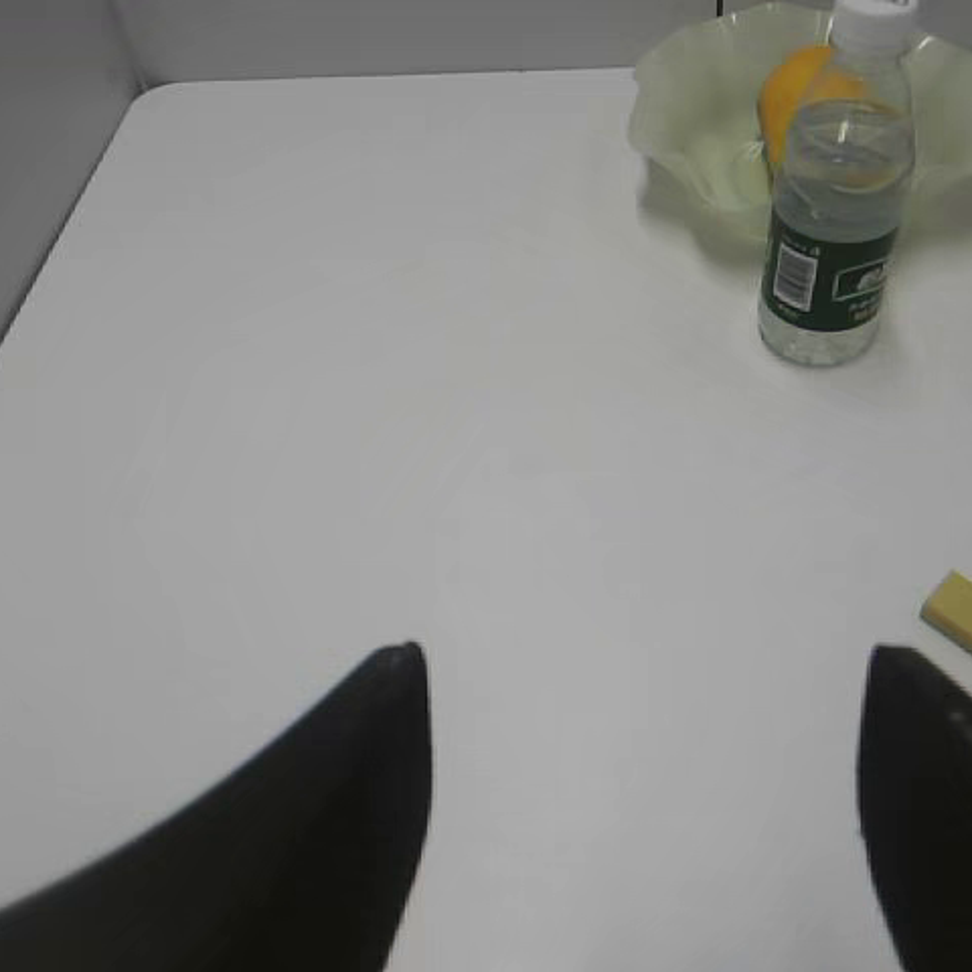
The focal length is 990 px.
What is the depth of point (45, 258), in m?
0.556
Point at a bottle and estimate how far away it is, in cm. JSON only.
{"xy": [843, 181], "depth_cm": 41.4}
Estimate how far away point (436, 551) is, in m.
0.418
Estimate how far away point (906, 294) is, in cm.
52.4
